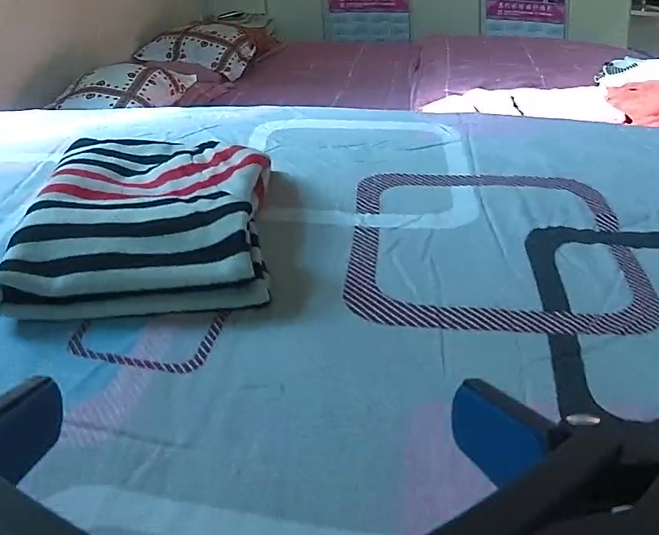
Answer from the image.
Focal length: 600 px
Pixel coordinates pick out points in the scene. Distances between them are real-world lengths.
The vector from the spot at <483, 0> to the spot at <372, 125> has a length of 86 inches.
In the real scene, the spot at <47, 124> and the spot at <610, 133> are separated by 32 inches, point to point.
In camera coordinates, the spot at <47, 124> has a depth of 33 inches.
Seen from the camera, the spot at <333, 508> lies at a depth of 12 inches.
